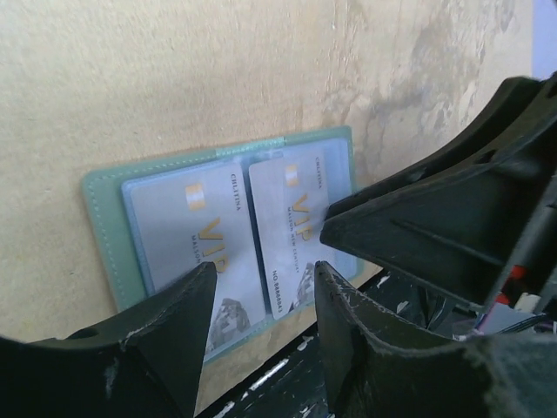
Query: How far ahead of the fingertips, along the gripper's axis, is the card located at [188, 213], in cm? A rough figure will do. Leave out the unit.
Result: 2
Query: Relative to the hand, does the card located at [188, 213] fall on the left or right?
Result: left
